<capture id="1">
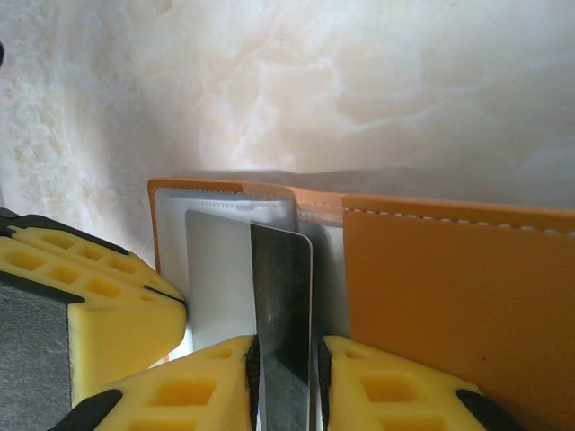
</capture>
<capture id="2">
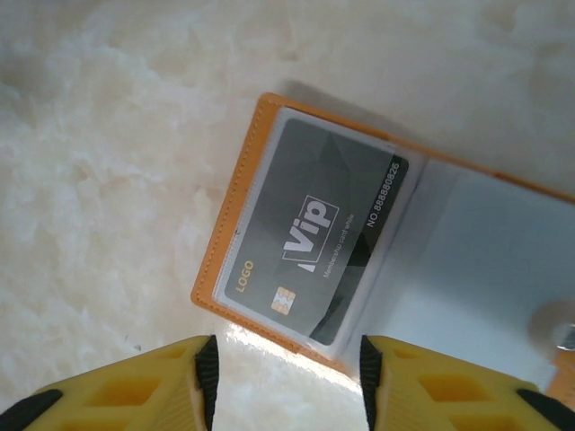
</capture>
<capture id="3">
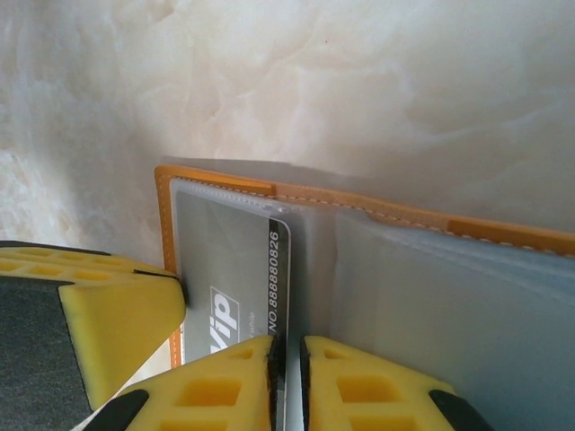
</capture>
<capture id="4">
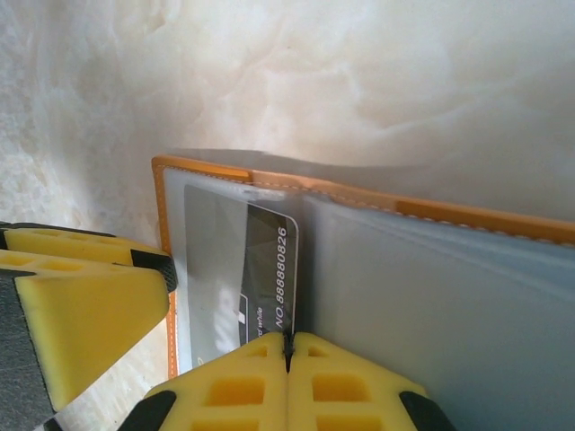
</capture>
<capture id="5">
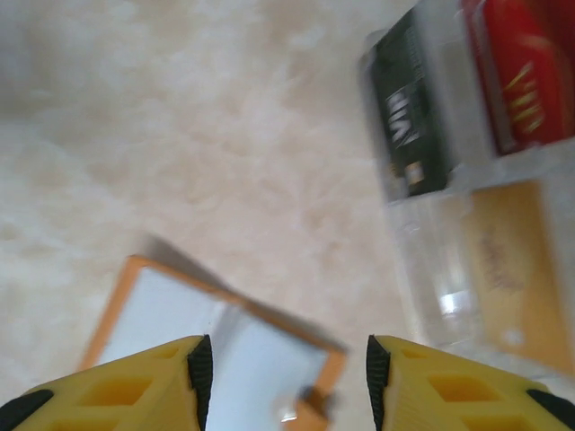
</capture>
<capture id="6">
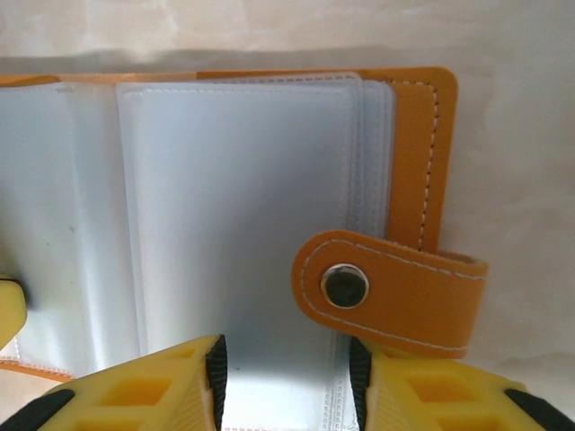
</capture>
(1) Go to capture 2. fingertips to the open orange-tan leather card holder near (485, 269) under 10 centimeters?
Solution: yes
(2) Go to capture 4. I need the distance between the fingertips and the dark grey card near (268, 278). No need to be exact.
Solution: about 2 centimeters
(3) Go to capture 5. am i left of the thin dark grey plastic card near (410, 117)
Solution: yes
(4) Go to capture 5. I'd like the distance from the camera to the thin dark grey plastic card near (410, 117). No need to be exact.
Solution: about 19 centimeters
